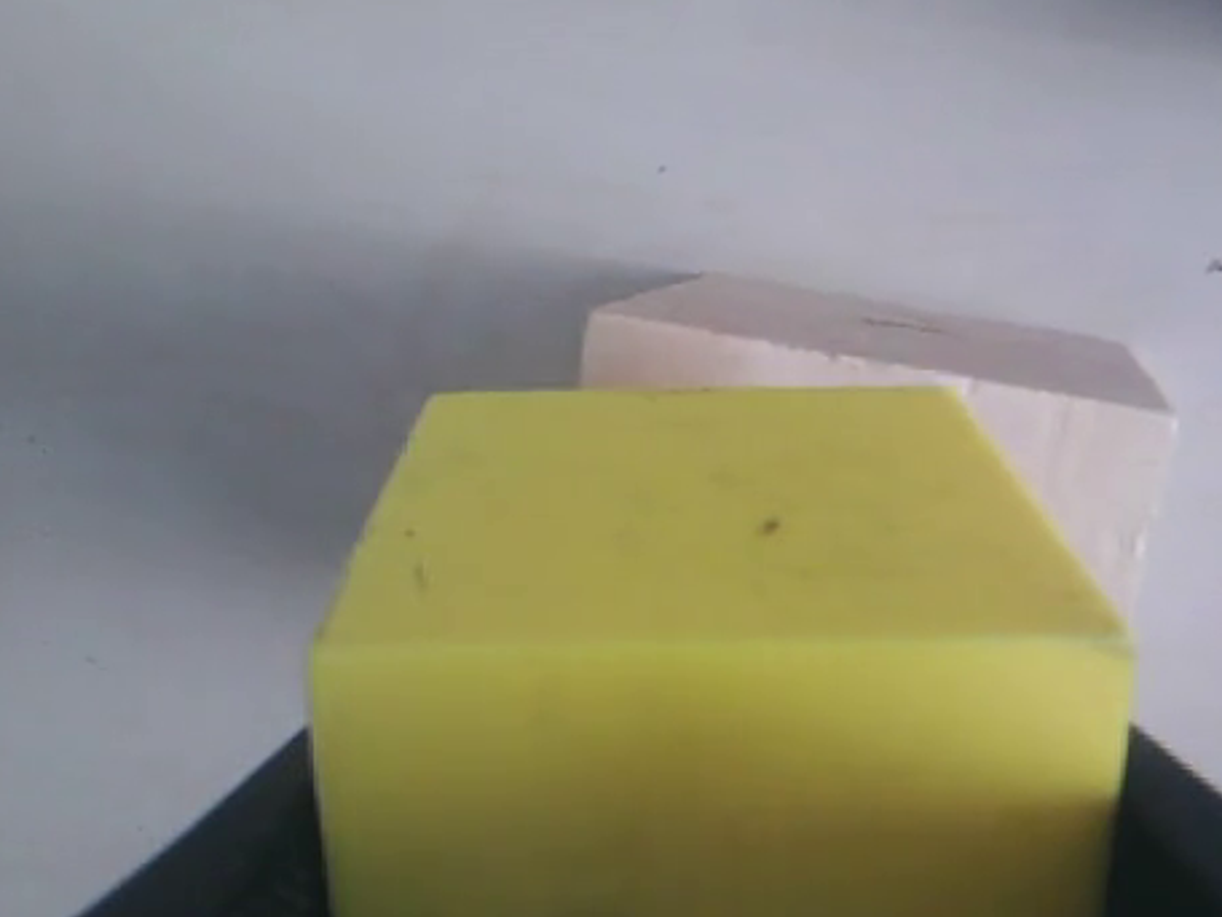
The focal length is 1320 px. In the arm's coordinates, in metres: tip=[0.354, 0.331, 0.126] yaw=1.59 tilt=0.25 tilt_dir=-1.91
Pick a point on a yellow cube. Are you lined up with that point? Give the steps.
Yellow cube: at (719, 698)
Spot straight below the gripper: (711, 817)
Gap right in the picture ≈ 0.004 m
Gap up in the picture ≈ 0.024 m
Picture right, in the arm's axes = (cos(yaw), sin(yaw)) = (cos(1.59), sin(1.59)) = (-0.019, 1.000)
Picture up, in the arm's axes = (-sin(yaw), cos(yaw)) = (-1.000, -0.019)
Move = gap right · picture right + gap up · picture up = 0.004 · (-0.019, 1.000) + 0.024 · (-1.000, -0.019) = (-0.024, 0.004) m
Target = tip + move = (0.354, 0.331) + (-0.024, 0.004) = (0.330, 0.335) m
Length of the move = √((-0.024)² + 0.004²) = 0.024 m
Lined up (within 0.02 m)? 0.024 ≥ 0.02, so no
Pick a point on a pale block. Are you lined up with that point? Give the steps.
Pale block: at (1065, 403)
Spot straight below the gripper: (711, 817)
Gap right in the picture ≈ 0.031 m
Gap up in the picture ≈ 0.024 m
Picture right, in the arm's axes = (cos(yaw), sin(yaw)) = (cos(1.59), sin(1.59)) = (-0.019, 1.000)
Picture up, in the arm's axes = (-sin(yaw), cos(yaw)) = (-1.000, -0.019)
Move = gap right · picture right + gap up · picture up = 0.031 · (-0.019, 1.000) + 0.024 · (-1.000, -0.019) = (-0.025, 0.031) m
Target = tip + move = (0.354, 0.331) + (-0.025, 0.031) = (0.329, 0.362) m
Length of the move = √((-0.025)² + 0.031²) = 0.040 m
Lined up (within 0.02 m)? 0.040 ≥ 0.02, so no
